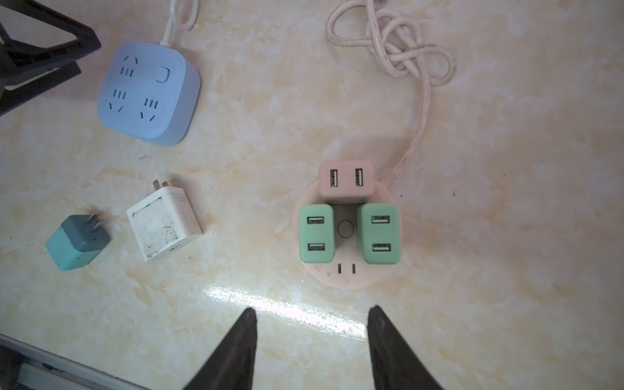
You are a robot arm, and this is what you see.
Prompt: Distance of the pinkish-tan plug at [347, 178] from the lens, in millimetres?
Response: 159 millimetres.

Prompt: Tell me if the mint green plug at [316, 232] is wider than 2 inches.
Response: No.

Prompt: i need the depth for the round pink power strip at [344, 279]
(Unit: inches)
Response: 7.8 inches.

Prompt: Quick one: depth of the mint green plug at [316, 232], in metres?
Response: 0.160 metres.

